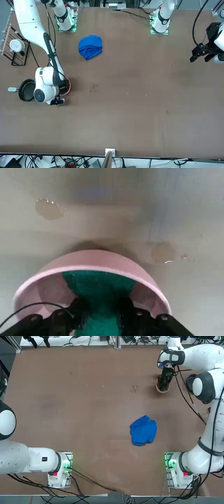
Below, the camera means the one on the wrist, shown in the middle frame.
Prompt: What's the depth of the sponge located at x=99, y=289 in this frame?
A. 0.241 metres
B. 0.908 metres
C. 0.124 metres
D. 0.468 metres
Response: C

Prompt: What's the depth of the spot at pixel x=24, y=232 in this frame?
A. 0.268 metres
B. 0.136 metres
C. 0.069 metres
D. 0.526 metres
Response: B

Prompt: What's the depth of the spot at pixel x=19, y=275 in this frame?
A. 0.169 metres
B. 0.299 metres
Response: A

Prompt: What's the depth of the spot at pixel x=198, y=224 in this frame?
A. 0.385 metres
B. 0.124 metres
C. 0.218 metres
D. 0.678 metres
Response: B

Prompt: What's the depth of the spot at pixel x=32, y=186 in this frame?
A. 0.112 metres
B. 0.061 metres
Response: A

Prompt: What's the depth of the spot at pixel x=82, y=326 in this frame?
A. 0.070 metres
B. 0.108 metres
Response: B

